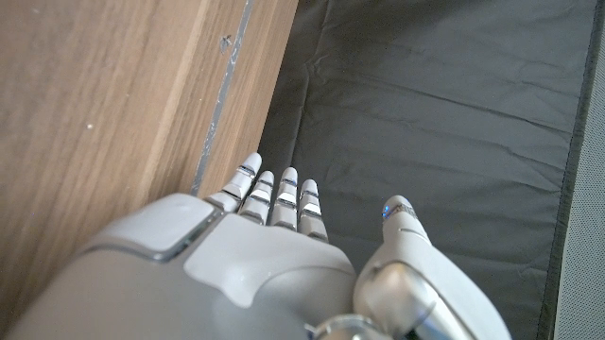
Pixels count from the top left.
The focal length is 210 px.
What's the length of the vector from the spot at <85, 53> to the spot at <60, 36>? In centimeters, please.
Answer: 1.0 centimeters.
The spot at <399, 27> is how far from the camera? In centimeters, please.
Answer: 57.4 centimeters.
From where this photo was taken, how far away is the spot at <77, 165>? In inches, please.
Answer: 4.2 inches.
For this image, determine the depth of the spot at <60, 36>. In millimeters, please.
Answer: 86 millimeters.
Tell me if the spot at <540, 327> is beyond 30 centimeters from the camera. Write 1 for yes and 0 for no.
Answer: 1
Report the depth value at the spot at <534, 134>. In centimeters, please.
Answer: 57.2 centimeters.
